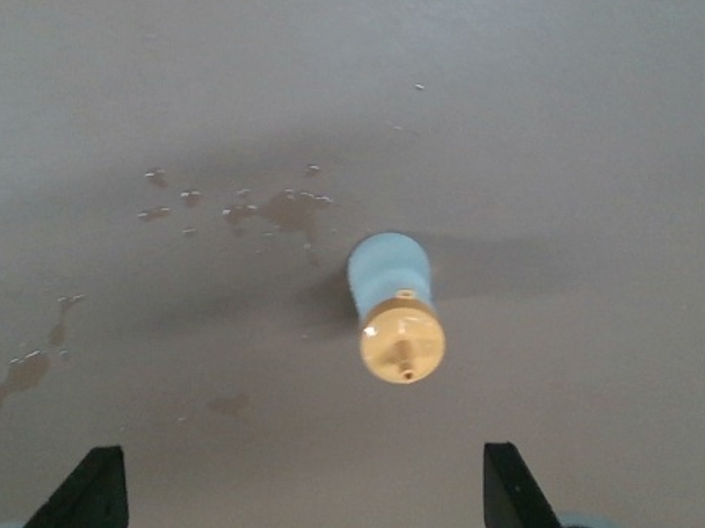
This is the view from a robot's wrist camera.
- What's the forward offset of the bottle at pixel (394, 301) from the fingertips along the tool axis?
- 0.230 m from the fingertips.
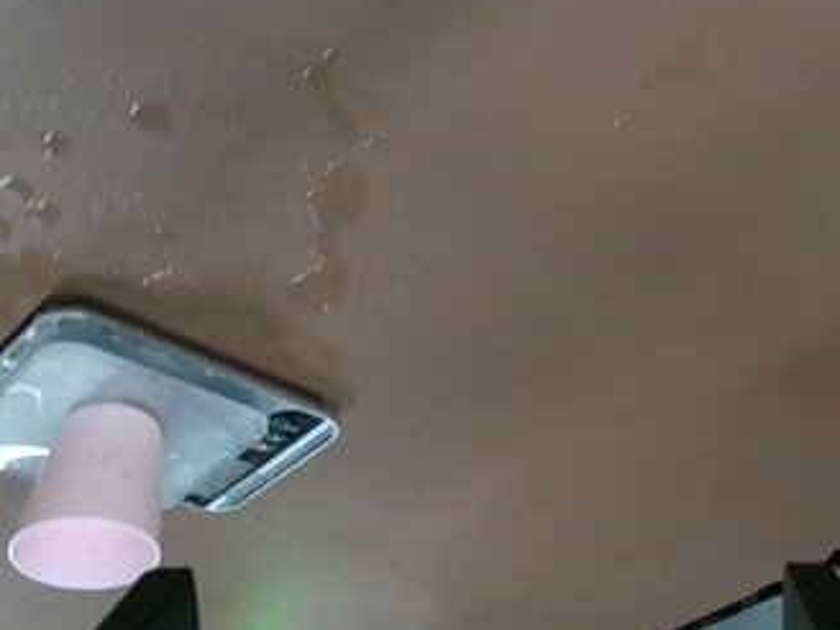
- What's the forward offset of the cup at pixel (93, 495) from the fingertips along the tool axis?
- 0.346 m from the fingertips.
